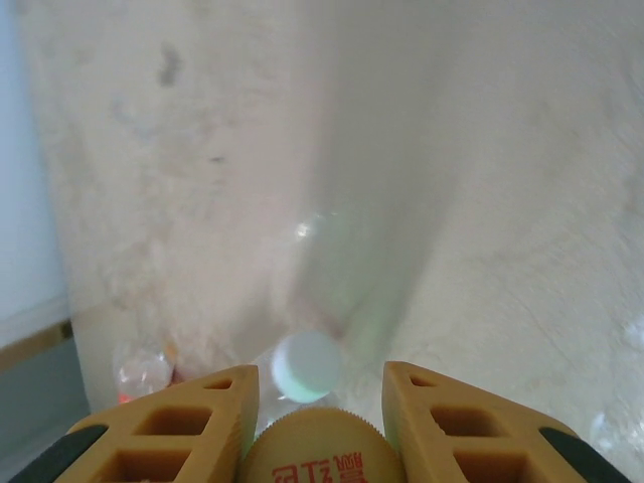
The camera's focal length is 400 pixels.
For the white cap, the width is 4 cm.
